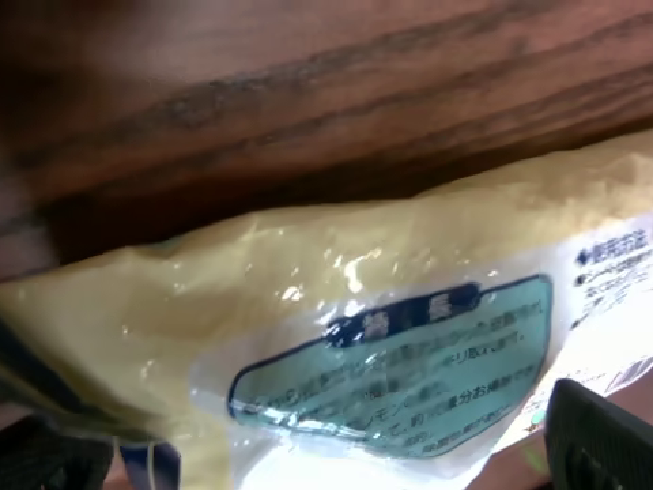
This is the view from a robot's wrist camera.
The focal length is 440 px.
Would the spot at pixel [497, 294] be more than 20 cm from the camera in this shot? Nope
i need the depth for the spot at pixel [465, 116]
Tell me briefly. Depth: 8.7 cm.
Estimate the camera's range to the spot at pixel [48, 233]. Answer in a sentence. It's 6.7 cm away.
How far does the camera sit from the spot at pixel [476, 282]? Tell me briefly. 7.5 cm, roughly.
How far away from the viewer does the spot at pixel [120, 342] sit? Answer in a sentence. It's about 5.9 cm away.
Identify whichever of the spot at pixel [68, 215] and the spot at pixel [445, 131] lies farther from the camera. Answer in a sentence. The farther one is the spot at pixel [445, 131].
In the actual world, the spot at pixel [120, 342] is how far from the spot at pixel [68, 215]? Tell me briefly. Roughly 2.3 cm.
